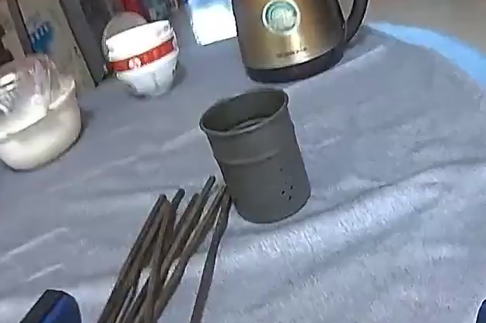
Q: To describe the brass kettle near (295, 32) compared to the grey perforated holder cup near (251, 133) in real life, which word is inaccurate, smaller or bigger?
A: smaller
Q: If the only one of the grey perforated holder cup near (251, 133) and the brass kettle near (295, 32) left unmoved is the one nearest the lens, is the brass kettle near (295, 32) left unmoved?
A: no
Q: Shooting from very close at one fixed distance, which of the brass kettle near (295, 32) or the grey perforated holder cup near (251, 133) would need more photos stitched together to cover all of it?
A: the brass kettle
